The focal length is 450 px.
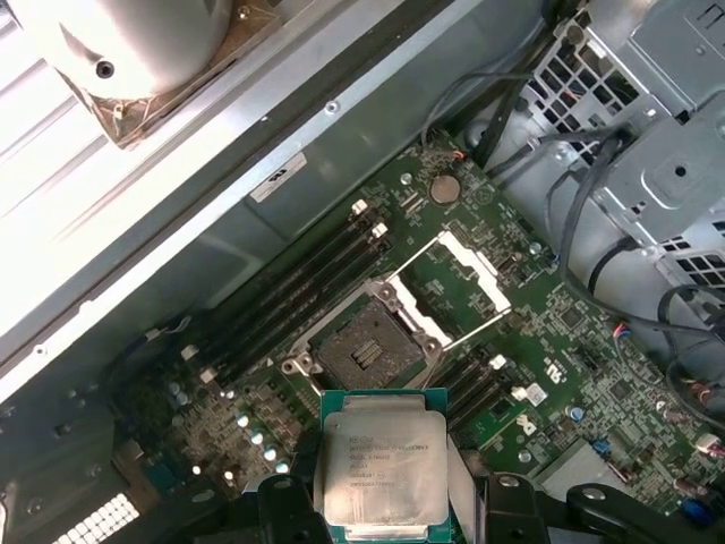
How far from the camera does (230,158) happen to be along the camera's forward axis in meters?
0.163

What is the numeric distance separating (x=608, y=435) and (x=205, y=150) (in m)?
0.352

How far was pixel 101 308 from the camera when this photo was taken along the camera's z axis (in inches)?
6.40

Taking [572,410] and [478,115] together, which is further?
[478,115]

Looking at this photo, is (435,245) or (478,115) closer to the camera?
(435,245)

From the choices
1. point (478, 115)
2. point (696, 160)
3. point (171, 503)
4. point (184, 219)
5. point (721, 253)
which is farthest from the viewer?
point (478, 115)

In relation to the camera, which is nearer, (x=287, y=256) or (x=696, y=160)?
(x=696, y=160)

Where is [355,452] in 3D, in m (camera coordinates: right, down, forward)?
(-0.002, 0.061, 0.155)

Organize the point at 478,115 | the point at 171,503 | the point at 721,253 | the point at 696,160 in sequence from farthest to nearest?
1. the point at 478,115
2. the point at 721,253
3. the point at 696,160
4. the point at 171,503

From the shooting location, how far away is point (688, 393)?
0.966 ft

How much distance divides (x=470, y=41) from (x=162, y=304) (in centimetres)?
21.7

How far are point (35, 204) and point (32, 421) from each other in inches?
7.97

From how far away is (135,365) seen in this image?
0.930 ft

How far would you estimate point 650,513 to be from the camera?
9.9 centimetres

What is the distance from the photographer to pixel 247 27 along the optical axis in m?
0.337

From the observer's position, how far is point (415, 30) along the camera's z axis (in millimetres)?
165

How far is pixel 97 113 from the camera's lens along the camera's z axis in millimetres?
334

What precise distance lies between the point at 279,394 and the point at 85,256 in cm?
18.2

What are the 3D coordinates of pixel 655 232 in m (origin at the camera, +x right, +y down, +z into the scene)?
(0.151, -0.023, 0.227)

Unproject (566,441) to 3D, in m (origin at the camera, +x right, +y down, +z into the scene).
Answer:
(0.139, 0.111, 0.300)

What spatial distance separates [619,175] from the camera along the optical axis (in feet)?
0.752

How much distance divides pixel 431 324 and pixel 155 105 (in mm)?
259

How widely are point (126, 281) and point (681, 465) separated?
0.351 metres
